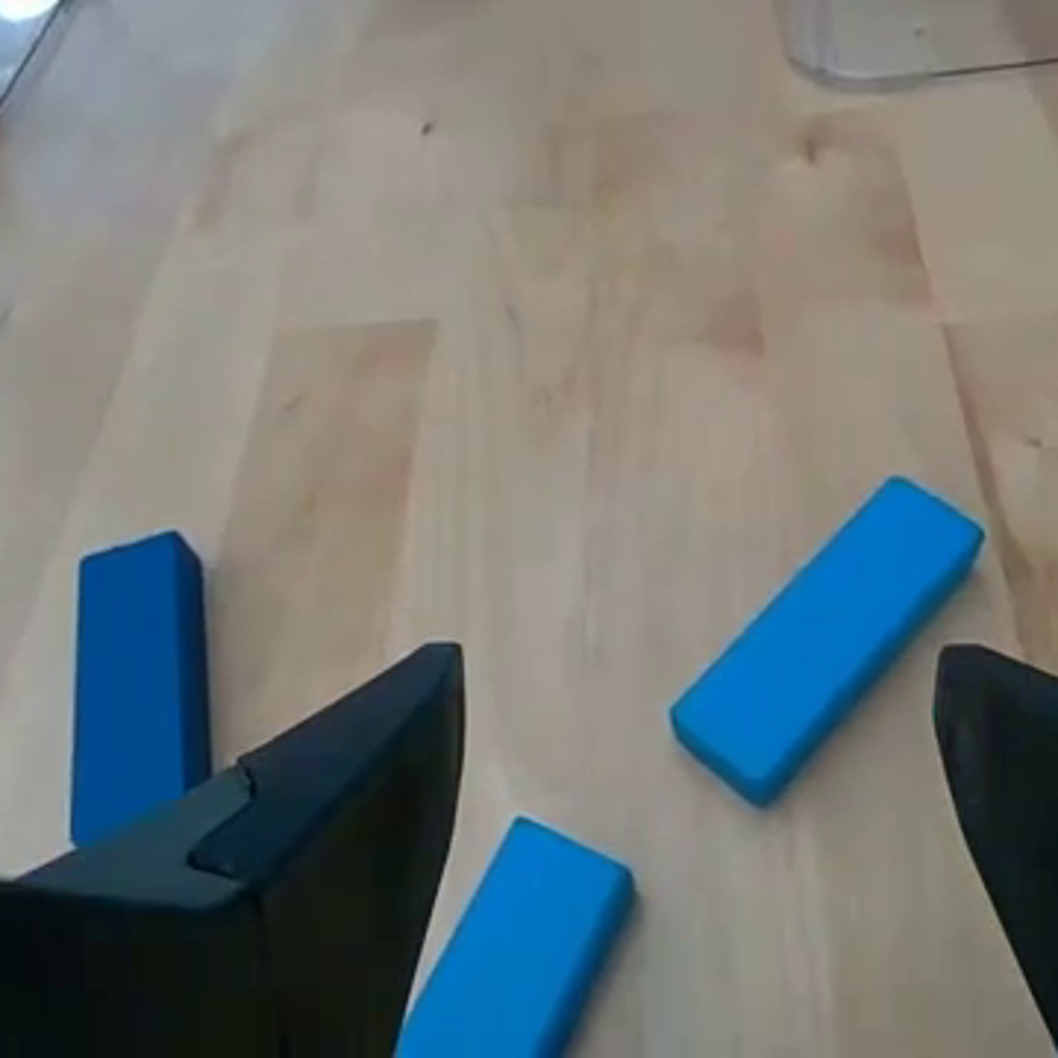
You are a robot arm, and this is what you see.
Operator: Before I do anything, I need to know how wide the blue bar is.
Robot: Approx. 0.026 meters
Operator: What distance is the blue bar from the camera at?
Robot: Approx. 0.193 meters
